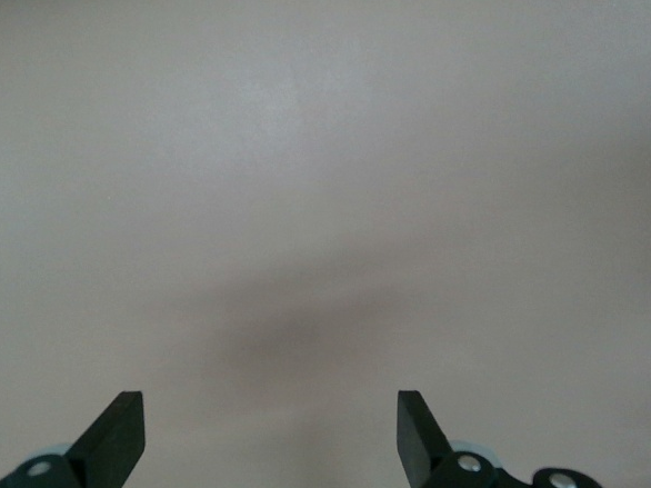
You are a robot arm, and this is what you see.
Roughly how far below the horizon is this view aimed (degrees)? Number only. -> 80
